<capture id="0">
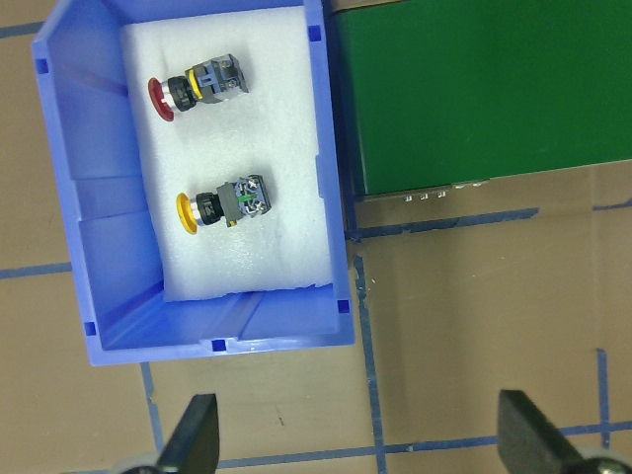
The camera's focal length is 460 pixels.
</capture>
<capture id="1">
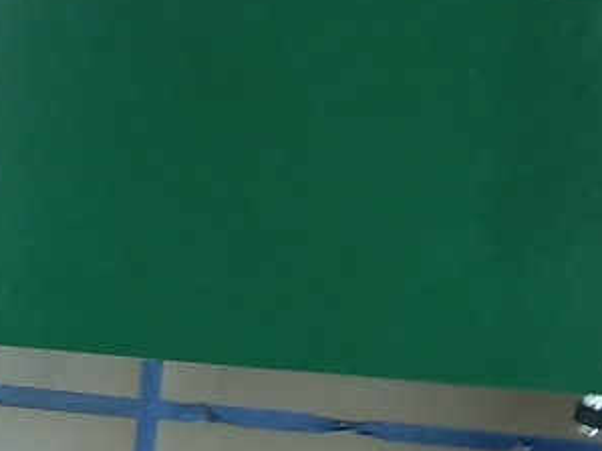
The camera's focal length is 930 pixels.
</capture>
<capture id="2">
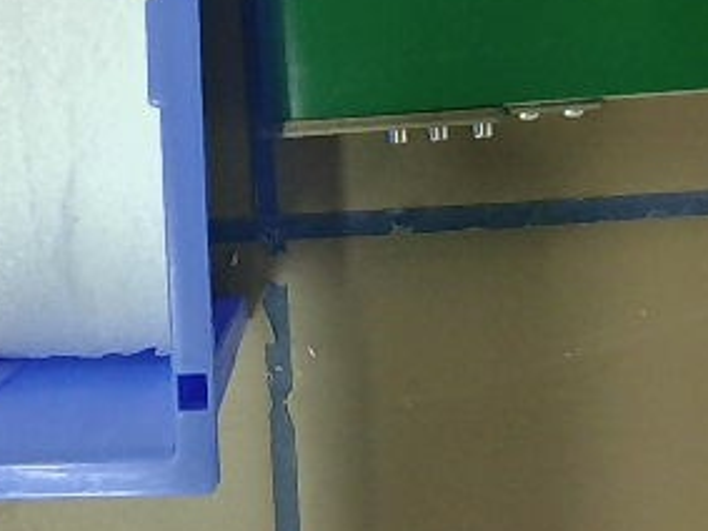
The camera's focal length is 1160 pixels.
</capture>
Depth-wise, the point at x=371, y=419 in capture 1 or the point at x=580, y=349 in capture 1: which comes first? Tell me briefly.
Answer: The point at x=580, y=349 in capture 1 is closer.
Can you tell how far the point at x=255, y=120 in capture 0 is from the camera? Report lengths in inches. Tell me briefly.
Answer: Close to 16.6 inches.
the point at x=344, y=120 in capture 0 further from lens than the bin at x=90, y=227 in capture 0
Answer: yes
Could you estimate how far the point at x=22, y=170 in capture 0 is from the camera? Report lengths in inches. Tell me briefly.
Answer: 17.7 inches from the camera.
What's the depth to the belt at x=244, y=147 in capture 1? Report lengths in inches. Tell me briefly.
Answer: 13.2 inches from the camera.
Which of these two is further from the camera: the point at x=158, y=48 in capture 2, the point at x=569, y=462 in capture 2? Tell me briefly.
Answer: The farther one is the point at x=569, y=462 in capture 2.
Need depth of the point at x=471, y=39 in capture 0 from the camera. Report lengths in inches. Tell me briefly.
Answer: Roughly 14.4 inches from the viewpoint.
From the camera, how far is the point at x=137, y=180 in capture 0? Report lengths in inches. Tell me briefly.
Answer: Somewhere near 16.6 inches.
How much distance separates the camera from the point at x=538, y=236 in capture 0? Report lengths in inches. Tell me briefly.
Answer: It's 17.7 inches away.
